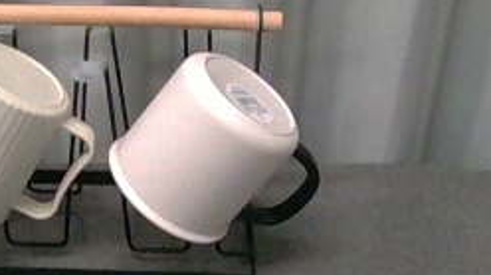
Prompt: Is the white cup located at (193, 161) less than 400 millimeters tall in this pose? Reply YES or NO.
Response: YES.

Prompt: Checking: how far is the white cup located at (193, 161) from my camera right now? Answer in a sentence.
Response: The scene depth at the white cup located at (193, 161) is 467 millimeters.

